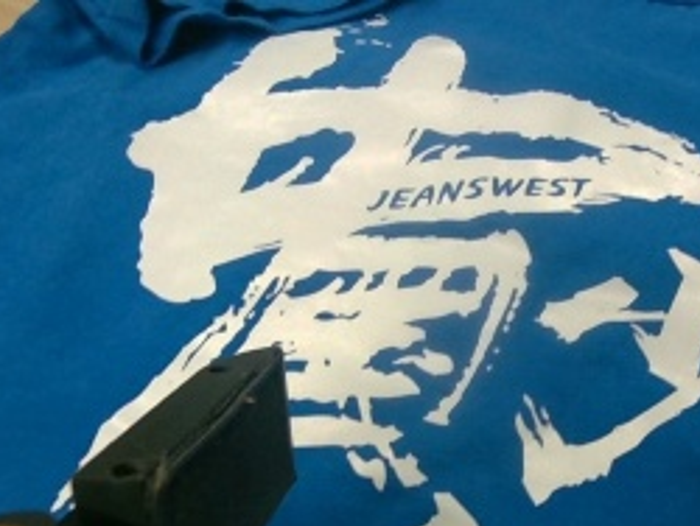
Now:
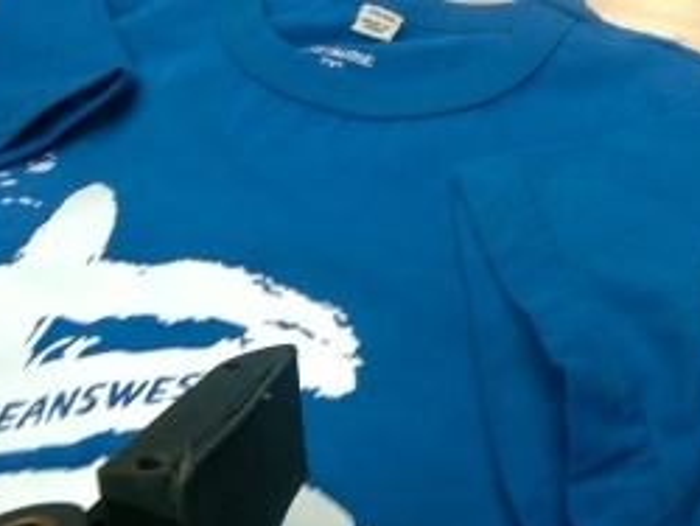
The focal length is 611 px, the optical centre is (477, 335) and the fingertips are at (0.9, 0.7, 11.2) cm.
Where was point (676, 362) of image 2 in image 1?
out of view
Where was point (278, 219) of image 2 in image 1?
[612, 69]
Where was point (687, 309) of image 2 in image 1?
out of view
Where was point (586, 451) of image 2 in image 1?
out of view
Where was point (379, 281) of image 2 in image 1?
out of view
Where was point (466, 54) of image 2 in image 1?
out of view
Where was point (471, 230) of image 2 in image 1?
out of view
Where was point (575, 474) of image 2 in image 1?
out of view
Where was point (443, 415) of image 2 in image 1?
out of view
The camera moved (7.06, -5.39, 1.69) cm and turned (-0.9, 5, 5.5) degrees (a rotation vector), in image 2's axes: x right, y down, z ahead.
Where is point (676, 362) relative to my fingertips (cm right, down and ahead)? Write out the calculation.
In image 1: out of view, so can't triangulate
Depth ≈ 13.2 cm
Right of the camera = (x − centre x) × depth / focal length = (676 − 477) × 13.2 / 611 = 4.3 cm
Down from the camera = (y − centre y) × depth / focal length = (362 − 335) × 13.2 / 611 = 0.6 cm
Offset = (right, down, depth) − fingertips = (4.3, 0.6, 13.2) − (0.9, 0.7, 11.2) = (3.4, -0.1, 2.0) cm
Would closing now pinch that exact spot? no
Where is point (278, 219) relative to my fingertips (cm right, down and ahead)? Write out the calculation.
In image 1: (612, 69)
Lens distortion: small
Corrected for the turn = (612, 69) rotated by (0.9, -5, -5.5) degrees = (532, 52)
Shift in x = 532 − 278 = 254 px
Pixels from centre = 532 − 477 = 55 px
Depth = (focal length × move right − pixels from centre × move ahead) / shift = (611 × 7.06 − 55 × 1.69) / 254 = (4313.66 − 92.95) / 254 = 4220.71 / 254 = 16.6 cm
Right of the camera = (x − centre x) × depth / focal length = (278 − 477) × 16.6 / 611 = -5.4 cm
Down from the camera = (y − centre y) × depth / focal length = (219 − 335) × 16.6 / 611 = -3.2 cm
Offset = (right, down, depth) − fingertips = (-5.4, -3.2, 16.6) − (0.9, 0.7, 11.2) = (-6.3, -3.9, 5.4) cm
Would closing now pinch that exact spot? no
